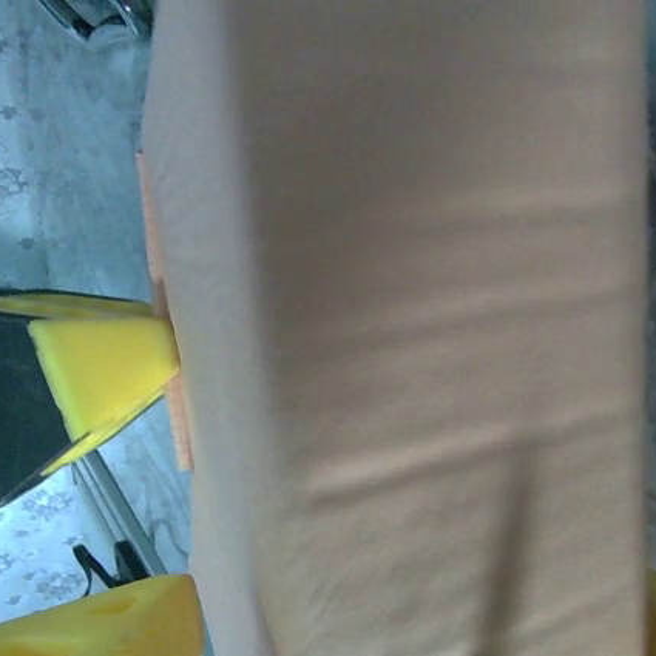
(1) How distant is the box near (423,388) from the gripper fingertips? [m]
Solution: approx. 0.048 m
